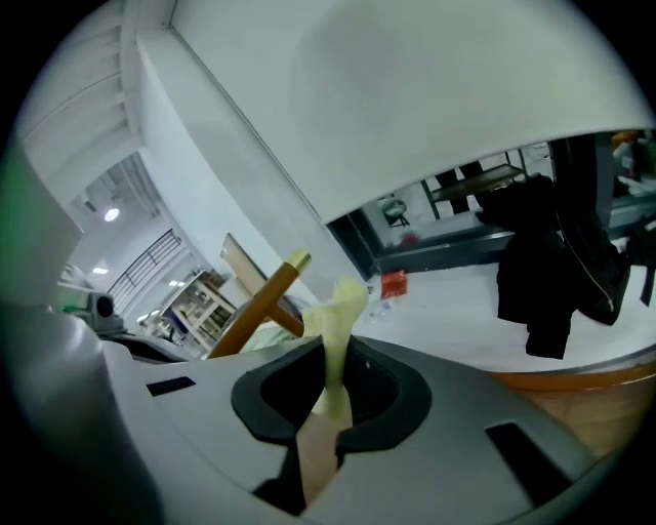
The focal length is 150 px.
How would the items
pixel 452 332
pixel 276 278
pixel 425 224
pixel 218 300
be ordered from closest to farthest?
1. pixel 276 278
2. pixel 452 332
3. pixel 425 224
4. pixel 218 300

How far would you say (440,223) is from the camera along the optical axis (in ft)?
2.453

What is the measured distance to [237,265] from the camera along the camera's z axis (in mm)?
904

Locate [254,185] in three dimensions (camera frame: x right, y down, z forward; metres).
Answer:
(-0.257, -0.242, 0.437)

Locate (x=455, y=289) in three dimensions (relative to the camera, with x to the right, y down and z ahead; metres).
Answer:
(0.387, 0.093, 0.420)

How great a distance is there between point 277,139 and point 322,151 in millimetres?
183

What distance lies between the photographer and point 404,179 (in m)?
0.330

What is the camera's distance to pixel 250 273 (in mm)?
820

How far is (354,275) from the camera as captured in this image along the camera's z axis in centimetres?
68.8

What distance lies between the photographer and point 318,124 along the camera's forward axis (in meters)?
0.332

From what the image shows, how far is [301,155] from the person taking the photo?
0.422m

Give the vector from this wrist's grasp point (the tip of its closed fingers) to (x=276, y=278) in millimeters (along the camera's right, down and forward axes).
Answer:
(-63, -32, 71)

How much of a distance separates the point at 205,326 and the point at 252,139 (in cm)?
218.7

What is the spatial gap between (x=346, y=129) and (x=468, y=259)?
55.3cm

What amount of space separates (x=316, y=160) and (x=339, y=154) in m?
0.083

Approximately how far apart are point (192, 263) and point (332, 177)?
5.545 m

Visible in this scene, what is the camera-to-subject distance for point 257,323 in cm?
15.5

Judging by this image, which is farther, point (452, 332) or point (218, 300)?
point (218, 300)

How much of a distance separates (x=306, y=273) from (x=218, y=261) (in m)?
1.358

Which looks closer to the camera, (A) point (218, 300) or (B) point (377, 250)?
(B) point (377, 250)

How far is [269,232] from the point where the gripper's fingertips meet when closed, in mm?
428

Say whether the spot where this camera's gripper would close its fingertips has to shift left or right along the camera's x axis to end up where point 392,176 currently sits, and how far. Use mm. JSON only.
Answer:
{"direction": "right", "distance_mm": 147}

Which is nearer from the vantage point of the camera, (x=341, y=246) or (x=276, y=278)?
(x=276, y=278)

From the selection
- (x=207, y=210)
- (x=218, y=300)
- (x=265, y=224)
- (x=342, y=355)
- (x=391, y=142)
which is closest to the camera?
(x=342, y=355)

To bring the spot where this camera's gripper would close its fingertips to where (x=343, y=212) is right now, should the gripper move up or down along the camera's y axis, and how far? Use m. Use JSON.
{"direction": "up", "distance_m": 0.209}

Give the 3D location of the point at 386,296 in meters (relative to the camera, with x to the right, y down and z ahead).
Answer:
(0.205, 0.143, 0.585)

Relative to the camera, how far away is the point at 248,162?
0.425 metres
